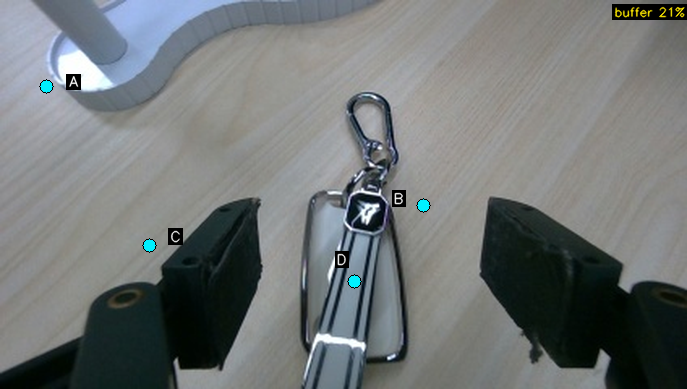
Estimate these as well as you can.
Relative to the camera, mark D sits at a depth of 4.8 in.
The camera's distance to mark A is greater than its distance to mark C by 1.3 in.
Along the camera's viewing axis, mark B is 6.3 in out.
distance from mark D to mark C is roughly 3.8 in
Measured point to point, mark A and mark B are 8.3 in apart.
